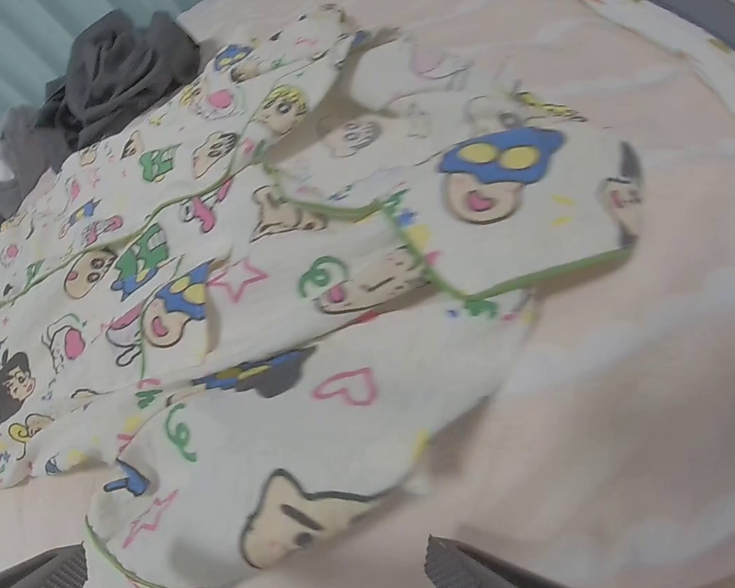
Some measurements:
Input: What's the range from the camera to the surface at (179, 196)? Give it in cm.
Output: 23.1
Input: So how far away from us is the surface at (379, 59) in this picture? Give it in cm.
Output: 21.3
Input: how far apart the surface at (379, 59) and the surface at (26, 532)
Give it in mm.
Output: 359
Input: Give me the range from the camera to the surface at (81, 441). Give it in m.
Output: 0.135
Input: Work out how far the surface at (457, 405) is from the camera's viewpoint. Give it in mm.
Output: 119
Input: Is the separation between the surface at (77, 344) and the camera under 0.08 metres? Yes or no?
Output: no
